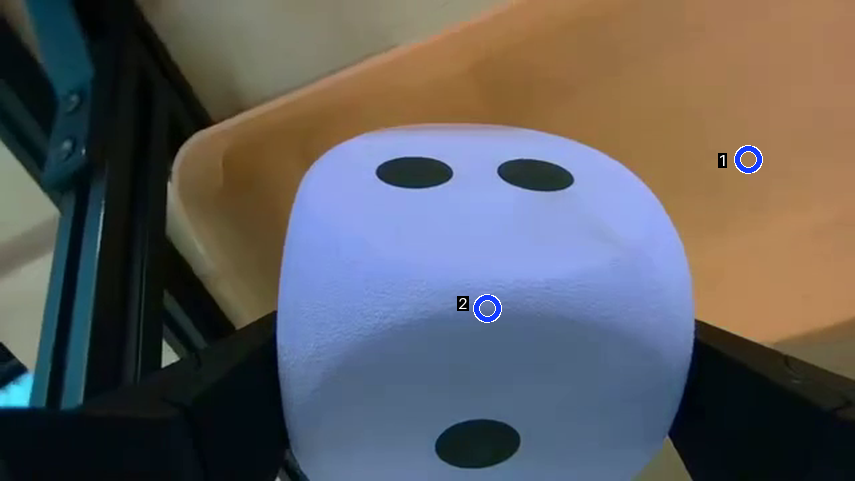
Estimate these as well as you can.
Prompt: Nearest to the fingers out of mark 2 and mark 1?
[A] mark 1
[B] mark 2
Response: B

